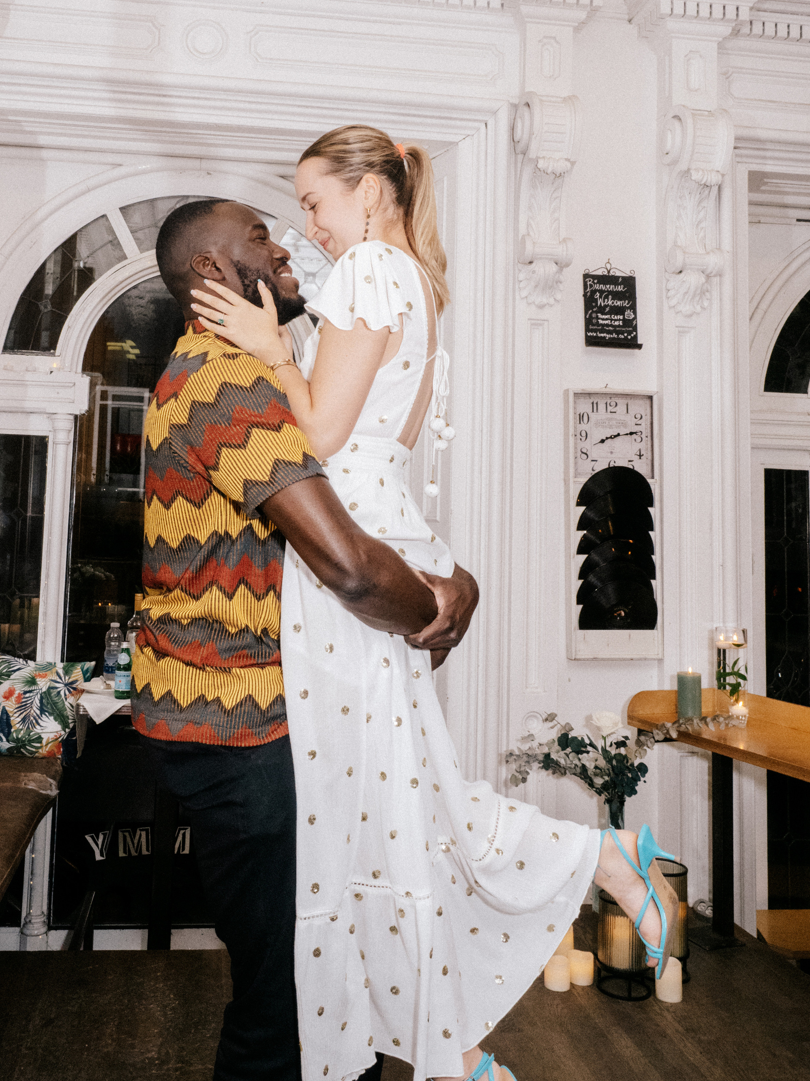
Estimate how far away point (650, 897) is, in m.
1.519
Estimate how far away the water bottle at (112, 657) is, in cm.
335.1
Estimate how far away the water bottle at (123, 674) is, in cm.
320.5
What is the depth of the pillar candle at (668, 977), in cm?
286.1
